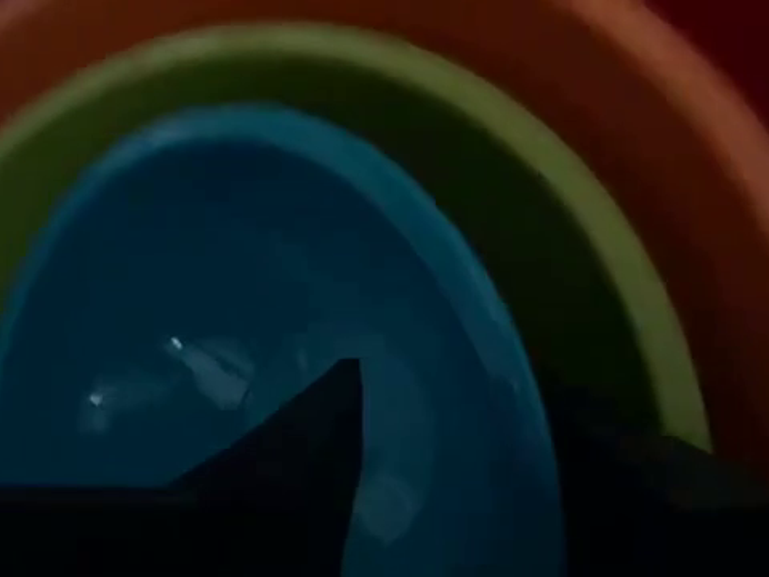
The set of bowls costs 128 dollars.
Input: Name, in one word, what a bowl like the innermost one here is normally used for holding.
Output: Food
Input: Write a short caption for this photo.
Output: Colourful nested bowls in dim light
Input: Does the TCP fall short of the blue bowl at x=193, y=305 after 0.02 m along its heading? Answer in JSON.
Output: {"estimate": true}
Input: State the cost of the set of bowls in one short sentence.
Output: The set of bowls costs 128 dollars.
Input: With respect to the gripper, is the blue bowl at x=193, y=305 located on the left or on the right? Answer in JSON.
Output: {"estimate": "left"}
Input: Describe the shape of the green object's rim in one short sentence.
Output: The green rim is a smooth, rounded curve.
